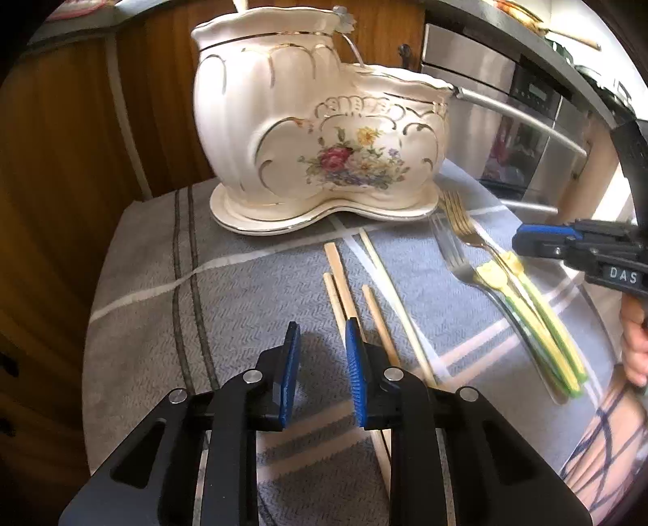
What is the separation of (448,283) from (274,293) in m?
0.12

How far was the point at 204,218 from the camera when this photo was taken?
0.19 meters

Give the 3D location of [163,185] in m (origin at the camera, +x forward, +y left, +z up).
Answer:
(0.373, 0.297, 0.150)

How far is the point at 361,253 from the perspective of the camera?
7.04 inches

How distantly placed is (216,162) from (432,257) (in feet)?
0.54

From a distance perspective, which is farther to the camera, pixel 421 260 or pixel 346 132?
pixel 421 260

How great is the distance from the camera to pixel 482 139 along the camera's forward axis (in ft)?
1.22

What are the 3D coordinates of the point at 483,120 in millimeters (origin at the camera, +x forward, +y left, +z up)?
(341, -301, 278)

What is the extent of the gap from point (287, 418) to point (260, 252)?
12.5 centimetres

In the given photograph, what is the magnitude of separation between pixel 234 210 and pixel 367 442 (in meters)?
0.17

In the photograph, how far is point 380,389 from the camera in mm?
75

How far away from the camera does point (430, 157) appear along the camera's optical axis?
0.14 m

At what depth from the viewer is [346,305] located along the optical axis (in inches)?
5.81

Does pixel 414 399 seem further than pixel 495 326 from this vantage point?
No

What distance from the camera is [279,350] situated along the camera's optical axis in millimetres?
98

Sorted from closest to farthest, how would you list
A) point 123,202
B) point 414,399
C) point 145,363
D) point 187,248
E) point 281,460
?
point 414,399, point 281,460, point 145,363, point 187,248, point 123,202

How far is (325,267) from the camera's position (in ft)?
0.55
